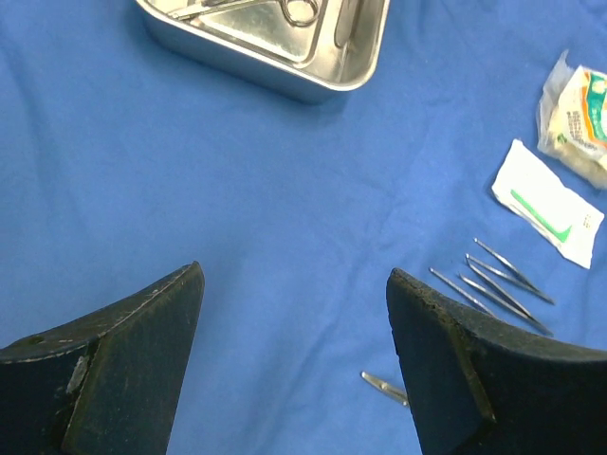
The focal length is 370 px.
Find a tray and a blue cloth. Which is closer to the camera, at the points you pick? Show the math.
Tray: at (315, 62), depth: about 27.6 cm
Blue cloth: at (148, 163), depth: about 23.7 cm
Compare the depths: 23.7 < 27.6
Answer: blue cloth
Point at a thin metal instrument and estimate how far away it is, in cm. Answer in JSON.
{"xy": [396, 393], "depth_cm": 27.7}
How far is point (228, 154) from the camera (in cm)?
25.2
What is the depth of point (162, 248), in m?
0.236
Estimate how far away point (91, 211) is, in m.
0.225
